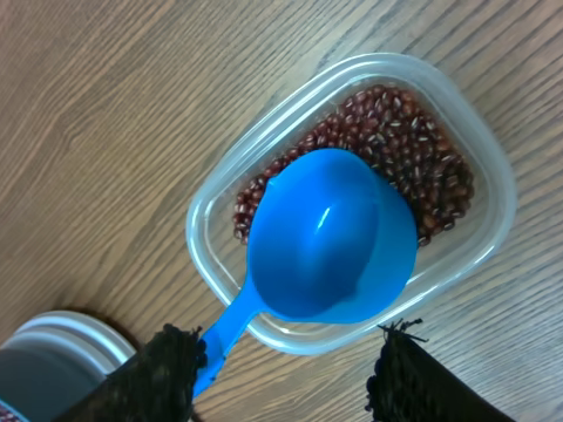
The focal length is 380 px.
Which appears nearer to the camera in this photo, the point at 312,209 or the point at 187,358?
the point at 187,358

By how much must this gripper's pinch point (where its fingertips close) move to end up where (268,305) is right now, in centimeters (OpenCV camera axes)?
(-0.9, 1.3, 9.5)

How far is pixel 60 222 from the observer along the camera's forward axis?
12.94 inches

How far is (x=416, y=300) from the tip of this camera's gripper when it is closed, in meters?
0.113

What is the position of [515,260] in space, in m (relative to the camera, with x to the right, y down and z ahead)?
(0.150, 0.032, 0.239)

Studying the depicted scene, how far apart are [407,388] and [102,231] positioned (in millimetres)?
300

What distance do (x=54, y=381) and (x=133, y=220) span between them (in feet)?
0.417

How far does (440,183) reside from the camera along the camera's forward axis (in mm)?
196

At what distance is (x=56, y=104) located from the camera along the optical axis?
11.83 inches

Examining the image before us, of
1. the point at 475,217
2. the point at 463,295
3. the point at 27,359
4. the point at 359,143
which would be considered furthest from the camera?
the point at 27,359

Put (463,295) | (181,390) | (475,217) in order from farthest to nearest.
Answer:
(463,295), (475,217), (181,390)

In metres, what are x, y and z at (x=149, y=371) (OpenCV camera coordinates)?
(-0.024, 0.029, 0.070)

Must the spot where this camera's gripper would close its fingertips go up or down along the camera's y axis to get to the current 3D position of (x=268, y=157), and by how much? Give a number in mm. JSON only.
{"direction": "up", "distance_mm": 64}

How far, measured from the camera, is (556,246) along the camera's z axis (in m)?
0.230

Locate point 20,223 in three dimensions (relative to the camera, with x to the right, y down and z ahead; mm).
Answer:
(-232, 11, 341)

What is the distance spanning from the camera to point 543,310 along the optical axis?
0.792 ft

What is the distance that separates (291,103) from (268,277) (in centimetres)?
9.0

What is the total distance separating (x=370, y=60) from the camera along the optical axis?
0.543ft

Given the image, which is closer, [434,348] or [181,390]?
[181,390]

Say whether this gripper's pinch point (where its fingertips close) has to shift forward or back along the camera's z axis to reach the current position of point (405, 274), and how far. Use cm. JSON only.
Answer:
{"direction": "forward", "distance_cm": 8.3}

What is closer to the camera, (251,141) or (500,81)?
(251,141)

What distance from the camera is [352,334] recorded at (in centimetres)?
20.2

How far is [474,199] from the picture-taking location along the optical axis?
0.190 m

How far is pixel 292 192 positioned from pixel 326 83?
65mm

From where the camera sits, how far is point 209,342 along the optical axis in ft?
0.703

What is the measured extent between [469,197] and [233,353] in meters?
0.223

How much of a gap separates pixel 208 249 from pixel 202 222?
17 mm
